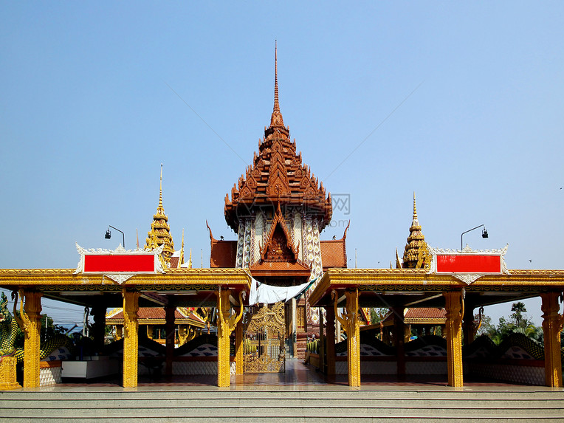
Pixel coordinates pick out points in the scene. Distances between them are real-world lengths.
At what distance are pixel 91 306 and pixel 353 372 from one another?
1009 cm

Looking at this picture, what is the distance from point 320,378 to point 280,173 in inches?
826

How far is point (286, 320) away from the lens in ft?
107

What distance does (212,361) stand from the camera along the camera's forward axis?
18.8 metres

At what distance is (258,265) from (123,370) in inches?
711

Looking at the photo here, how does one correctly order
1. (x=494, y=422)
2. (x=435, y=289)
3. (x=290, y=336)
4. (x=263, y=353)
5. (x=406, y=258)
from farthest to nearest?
(x=406, y=258) > (x=290, y=336) > (x=263, y=353) > (x=435, y=289) > (x=494, y=422)

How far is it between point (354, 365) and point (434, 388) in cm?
208

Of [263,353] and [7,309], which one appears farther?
[263,353]

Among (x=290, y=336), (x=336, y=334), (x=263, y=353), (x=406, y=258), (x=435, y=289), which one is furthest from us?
(x=406, y=258)

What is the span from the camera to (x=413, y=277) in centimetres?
1420

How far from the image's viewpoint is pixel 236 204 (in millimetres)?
36916

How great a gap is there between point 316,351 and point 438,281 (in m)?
11.0

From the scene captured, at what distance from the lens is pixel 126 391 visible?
44.5 feet

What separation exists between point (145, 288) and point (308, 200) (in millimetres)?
21981

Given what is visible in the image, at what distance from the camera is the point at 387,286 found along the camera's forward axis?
1452 centimetres

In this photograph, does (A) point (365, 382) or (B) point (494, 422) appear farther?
(A) point (365, 382)

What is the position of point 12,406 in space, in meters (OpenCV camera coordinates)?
(-6.35, 4.60, 13.26)

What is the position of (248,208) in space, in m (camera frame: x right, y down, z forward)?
(-2.17, -0.19, 35.99)

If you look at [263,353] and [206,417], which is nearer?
[206,417]

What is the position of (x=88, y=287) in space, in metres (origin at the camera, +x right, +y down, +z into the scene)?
(-5.11, 2.02, 14.84)

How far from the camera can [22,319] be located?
1485 centimetres

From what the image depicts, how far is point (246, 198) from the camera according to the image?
35525mm

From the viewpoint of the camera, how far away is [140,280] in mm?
14323
